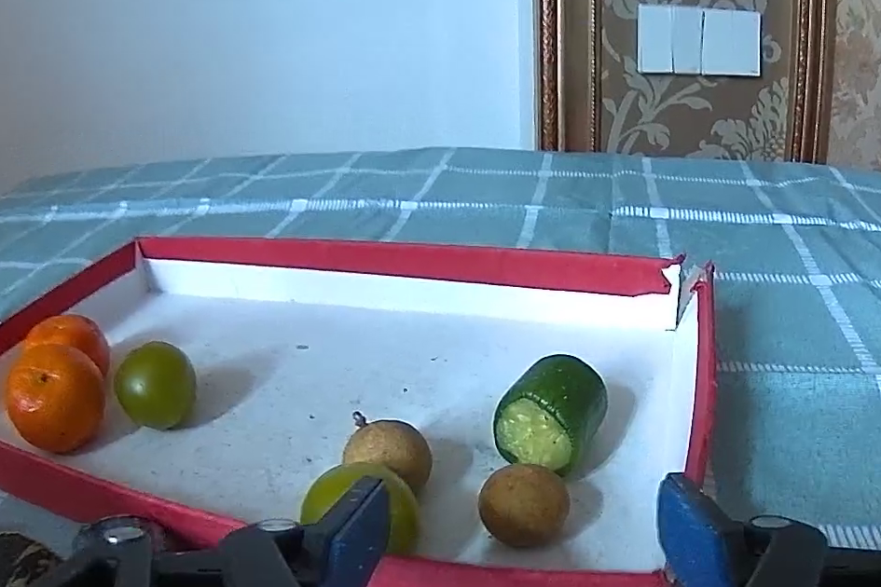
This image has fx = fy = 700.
To keep the white wall switch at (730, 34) from colliding with the small tan fruit at (523, 500), which sideways direction in the image should it not be moved, left or right?
1. left 2. right
1. left

From the viewpoint of someone facing the lens, which side is the small tan fruit at (523, 500) on when compared to the white wall switch, left or right?
1. right 2. left
1. right

To get rid of the green round fruit at (156, 378) with a single half-width crop, which side should I cut away, right or left?
1. right 2. left
2. left

If claim one is that the white wall switch is narrower than the green round fruit at (156, 378) and claim two is that the white wall switch is wider than the green round fruit at (156, 378), which is accurate, claim two or claim one?
1. claim two 2. claim one
1. claim two

If someone subtracted the length of the green round fruit at (156, 378) from the length of the white wall switch and got a positive number, did they make an error?
1. no 2. yes
1. no

Once the photo is flipped top to bottom, which side of the frame holds the green round fruit at (156, 378), right or left?
1. left 2. right
1. left

